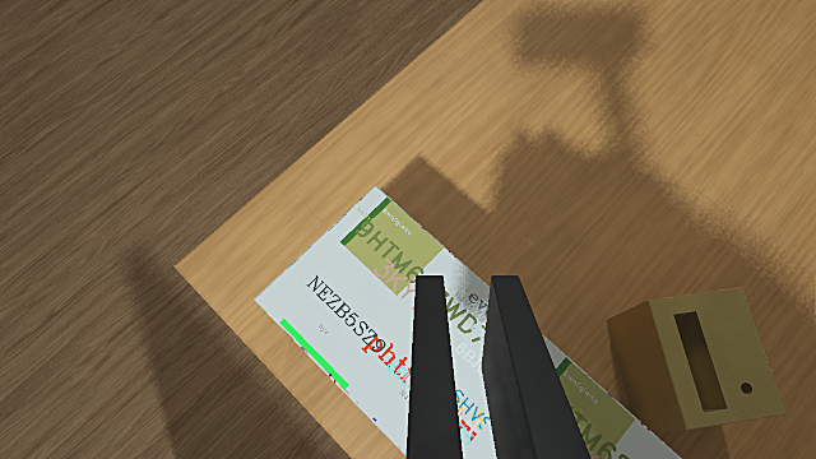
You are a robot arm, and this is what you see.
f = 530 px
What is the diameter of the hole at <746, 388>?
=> 0.5 cm
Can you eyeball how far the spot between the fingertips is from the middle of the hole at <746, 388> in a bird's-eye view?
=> 15.0 cm
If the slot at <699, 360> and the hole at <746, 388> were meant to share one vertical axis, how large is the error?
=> 2.4 cm
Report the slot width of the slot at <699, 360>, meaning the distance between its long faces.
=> 1.2 cm
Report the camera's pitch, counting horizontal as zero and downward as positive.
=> 70 degrees
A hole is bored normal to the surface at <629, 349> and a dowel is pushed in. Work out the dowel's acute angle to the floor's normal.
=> 90 degrees
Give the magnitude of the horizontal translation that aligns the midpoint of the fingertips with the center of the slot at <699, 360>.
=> 13.1 cm
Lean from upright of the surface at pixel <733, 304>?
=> 90 degrees
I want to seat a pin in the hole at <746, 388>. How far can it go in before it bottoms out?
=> 0.7 cm
